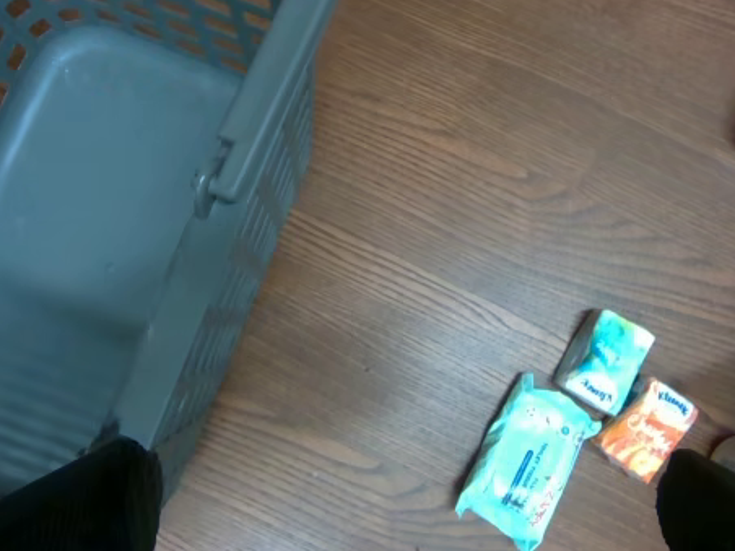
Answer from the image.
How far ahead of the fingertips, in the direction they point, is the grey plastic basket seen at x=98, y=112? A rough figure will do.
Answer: Roughly 371 mm
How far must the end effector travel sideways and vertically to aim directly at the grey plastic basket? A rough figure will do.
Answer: Left 250 mm, up 12 mm
